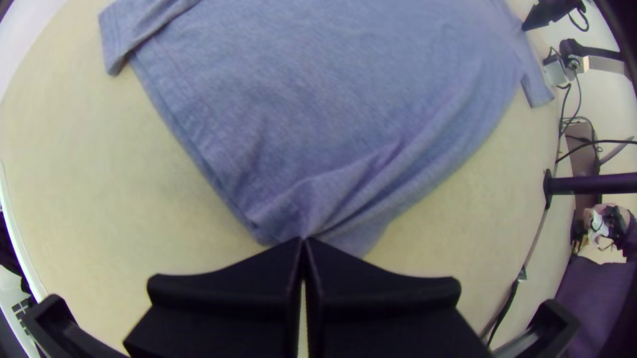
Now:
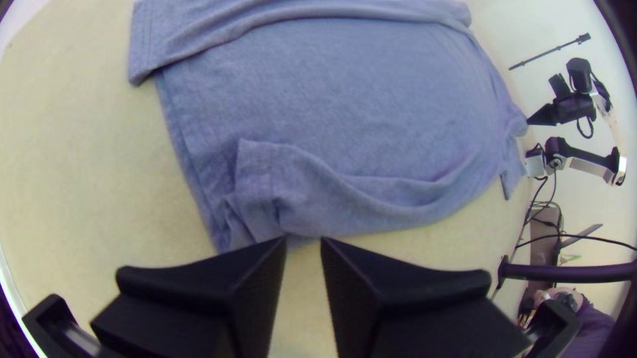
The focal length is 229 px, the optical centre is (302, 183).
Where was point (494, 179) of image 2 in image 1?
[517, 86]
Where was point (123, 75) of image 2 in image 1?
[102, 72]
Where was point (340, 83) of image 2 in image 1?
[309, 8]
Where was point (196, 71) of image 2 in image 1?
[164, 41]
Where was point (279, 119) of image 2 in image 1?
[251, 54]
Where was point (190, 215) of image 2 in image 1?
[181, 169]
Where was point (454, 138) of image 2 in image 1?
[458, 42]
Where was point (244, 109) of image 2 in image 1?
[215, 56]
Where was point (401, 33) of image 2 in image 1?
out of view
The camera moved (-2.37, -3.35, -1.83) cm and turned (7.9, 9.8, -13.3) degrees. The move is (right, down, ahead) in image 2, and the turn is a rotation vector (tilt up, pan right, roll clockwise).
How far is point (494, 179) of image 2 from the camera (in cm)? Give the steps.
In image 1: (517, 86)
Lens distortion: too large to triangulate
Estimated depth ≈ 28.1 cm
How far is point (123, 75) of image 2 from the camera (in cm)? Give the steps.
In image 1: (102, 72)
Lens distortion: too large to triangulate
Estimated depth ≈ 12.8 cm
